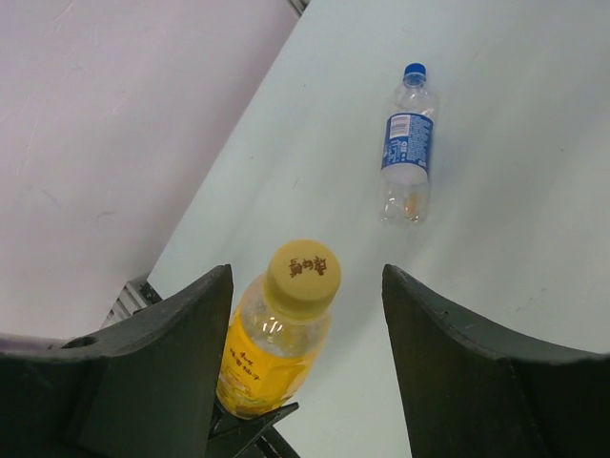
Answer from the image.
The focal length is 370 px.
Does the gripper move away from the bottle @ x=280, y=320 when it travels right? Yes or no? yes
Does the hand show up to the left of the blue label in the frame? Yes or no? yes
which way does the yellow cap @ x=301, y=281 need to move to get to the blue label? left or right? right
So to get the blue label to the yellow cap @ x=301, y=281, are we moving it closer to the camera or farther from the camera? closer
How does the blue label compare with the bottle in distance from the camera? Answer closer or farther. farther
